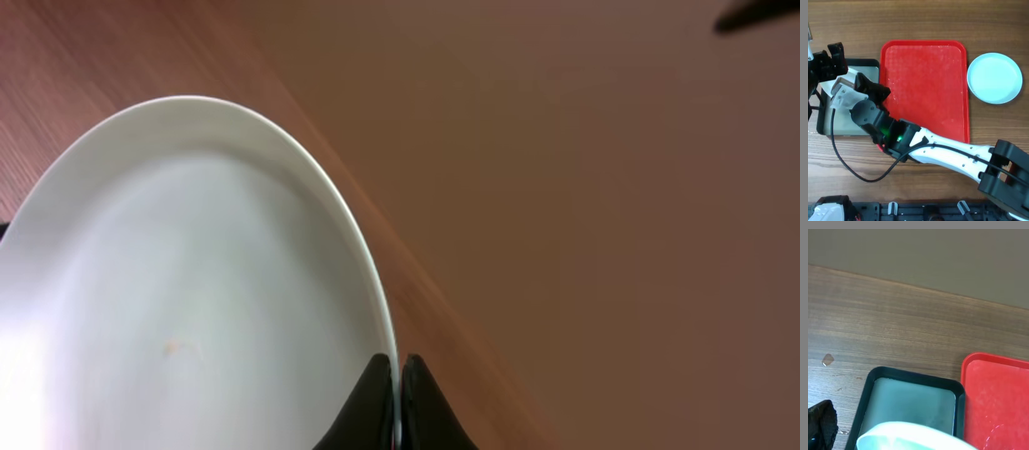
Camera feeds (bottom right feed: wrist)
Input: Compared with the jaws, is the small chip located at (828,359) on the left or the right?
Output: left
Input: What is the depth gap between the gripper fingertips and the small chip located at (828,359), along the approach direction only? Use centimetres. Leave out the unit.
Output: 27.8
